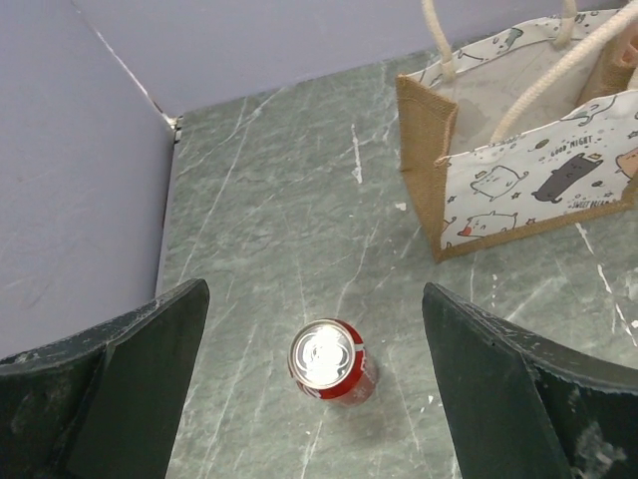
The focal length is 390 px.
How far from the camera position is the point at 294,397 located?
16.08 inches

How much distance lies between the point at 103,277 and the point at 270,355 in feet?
0.721

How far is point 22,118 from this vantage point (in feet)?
1.290

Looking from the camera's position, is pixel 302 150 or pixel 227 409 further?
pixel 302 150

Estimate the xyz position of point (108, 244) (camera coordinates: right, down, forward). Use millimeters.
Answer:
(-259, 3, 479)

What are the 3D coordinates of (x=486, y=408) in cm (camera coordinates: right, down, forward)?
(4.1, 4.0, 9.4)

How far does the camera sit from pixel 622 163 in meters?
0.365

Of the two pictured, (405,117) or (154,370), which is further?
(405,117)

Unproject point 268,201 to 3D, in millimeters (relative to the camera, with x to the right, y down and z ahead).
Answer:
(-67, -56, 534)

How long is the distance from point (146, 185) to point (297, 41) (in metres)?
0.309

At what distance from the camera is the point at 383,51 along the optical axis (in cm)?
59.7

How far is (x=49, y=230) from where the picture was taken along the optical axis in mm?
400

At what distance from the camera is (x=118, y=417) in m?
0.088

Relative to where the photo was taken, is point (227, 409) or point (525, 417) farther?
point (227, 409)

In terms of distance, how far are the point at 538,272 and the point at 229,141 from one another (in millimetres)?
459

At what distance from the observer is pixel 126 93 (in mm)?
572

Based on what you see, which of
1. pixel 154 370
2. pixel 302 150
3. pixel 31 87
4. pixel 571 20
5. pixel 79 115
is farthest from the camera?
pixel 302 150

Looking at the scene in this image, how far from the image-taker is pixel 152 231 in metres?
0.573

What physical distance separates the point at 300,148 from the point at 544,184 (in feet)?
1.043

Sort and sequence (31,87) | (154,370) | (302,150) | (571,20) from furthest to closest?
1. (302,150)
2. (31,87)
3. (571,20)
4. (154,370)

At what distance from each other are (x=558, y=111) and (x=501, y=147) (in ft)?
0.684

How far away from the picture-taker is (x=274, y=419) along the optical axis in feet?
1.323
